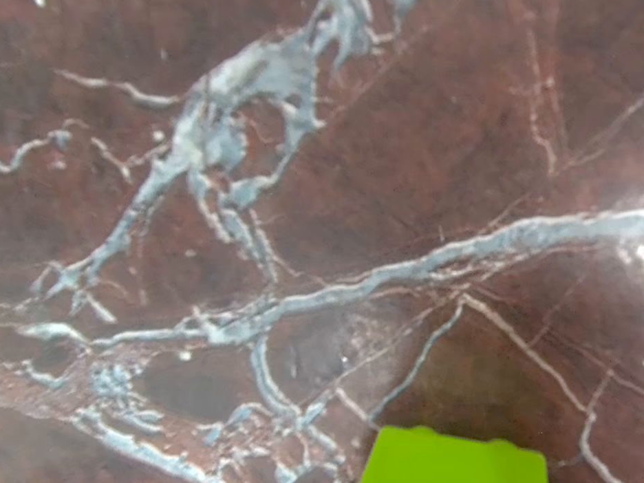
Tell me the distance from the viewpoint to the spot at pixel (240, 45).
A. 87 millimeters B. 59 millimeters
A.
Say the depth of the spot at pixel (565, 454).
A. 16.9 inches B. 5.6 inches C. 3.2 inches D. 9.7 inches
C.
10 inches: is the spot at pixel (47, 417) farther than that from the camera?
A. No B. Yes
A.
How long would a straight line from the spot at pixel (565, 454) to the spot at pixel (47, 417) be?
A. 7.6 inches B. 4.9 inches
B.
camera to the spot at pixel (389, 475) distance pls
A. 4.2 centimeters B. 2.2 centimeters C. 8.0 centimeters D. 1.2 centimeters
C.
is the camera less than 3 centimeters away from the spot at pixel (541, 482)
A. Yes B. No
B.
